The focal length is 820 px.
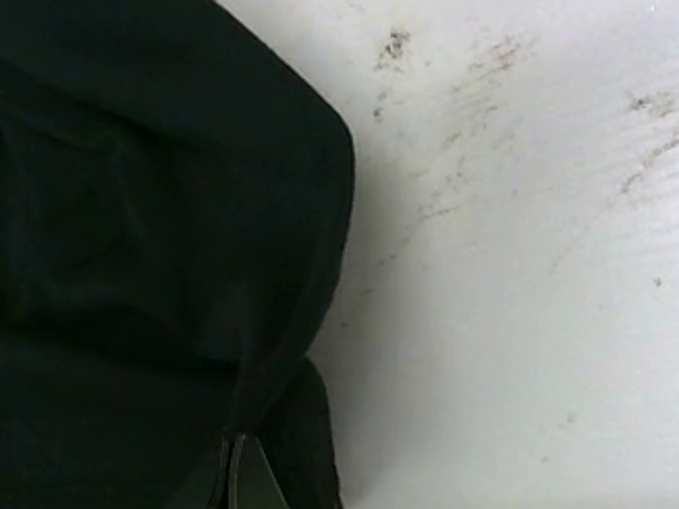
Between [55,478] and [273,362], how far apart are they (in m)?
0.12

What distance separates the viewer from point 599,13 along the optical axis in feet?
0.68

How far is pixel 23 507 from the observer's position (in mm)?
292

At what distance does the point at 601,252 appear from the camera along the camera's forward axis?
0.655 feet

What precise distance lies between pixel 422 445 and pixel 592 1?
11.7cm

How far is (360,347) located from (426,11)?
0.09m

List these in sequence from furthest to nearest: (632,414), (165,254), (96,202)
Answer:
(96,202) → (165,254) → (632,414)

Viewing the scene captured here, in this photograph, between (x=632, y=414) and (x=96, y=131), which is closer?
(x=632, y=414)

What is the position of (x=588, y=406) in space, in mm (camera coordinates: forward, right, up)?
(197, 59, -36)

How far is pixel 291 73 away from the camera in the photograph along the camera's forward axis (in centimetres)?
23.5

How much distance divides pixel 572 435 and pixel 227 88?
13.4cm

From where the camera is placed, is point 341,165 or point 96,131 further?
point 96,131

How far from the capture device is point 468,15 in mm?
223

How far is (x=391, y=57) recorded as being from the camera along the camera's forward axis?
9.19 inches

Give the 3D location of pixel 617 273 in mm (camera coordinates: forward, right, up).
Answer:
(197, 64, -5)

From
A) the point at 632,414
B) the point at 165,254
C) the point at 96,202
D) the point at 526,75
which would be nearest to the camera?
the point at 632,414

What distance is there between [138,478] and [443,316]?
0.12 m

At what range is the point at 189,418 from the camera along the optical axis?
249 millimetres

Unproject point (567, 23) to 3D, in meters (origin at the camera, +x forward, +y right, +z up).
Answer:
(0.209, 0.054, 0.055)

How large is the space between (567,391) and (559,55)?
8.1 cm

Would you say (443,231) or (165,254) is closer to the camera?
(443,231)

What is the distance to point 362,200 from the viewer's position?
0.23m

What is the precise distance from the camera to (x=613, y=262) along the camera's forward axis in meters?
0.20
